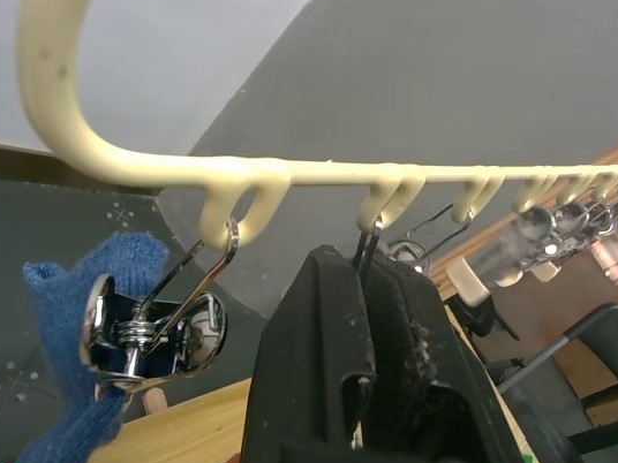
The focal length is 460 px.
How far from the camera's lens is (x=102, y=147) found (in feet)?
0.246

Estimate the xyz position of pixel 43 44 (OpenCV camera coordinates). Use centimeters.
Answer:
(-4.1, -2.9, 7.0)

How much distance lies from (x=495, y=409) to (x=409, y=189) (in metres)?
0.049

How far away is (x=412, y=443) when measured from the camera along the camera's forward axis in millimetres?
65

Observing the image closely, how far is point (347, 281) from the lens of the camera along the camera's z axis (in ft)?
0.252

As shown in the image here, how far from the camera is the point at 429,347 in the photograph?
0.066 meters

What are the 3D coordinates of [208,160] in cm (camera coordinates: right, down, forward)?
(-1.7, -1.2, 7.7)

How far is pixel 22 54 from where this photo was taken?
71mm

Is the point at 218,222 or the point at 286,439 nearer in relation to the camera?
the point at 286,439

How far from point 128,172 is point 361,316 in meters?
0.044

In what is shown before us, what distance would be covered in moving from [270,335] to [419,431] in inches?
1.05

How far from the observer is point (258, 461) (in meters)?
0.062

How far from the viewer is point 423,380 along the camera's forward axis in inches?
2.45

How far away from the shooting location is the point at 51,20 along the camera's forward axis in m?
0.069

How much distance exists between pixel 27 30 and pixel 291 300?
0.058m

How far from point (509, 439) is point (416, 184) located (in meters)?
0.053

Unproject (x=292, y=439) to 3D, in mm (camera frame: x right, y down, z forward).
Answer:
(-2, 29, 61)

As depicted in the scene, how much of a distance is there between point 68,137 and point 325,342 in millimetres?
51

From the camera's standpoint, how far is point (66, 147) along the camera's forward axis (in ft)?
0.235
